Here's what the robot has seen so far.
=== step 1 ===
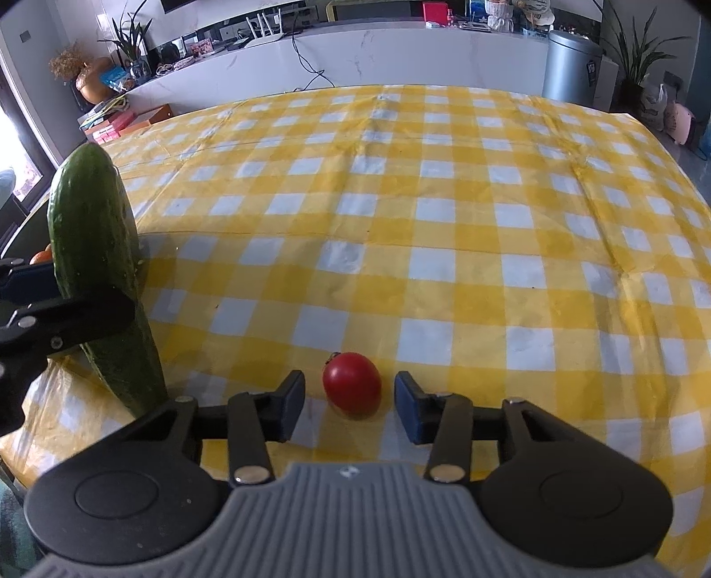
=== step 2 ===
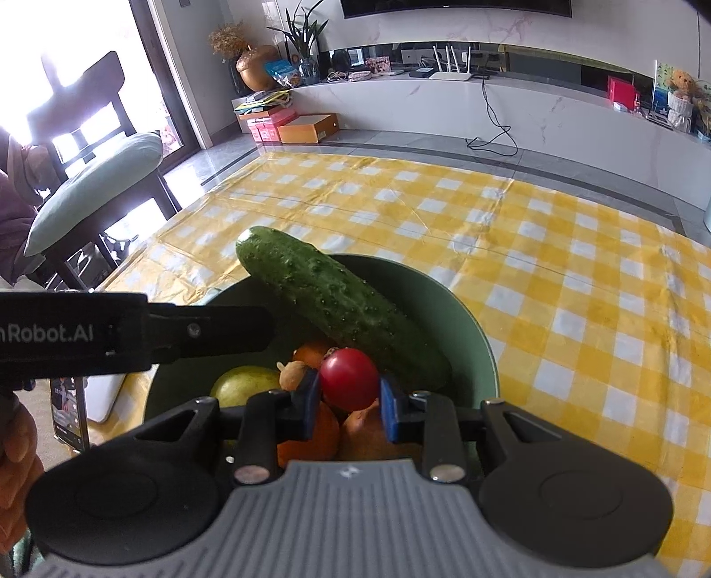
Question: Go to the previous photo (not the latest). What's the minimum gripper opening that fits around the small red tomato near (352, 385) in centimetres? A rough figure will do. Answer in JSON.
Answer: {"result_cm": 3}

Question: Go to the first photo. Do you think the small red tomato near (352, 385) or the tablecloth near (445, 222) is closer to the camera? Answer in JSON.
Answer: {"result": "small red tomato"}

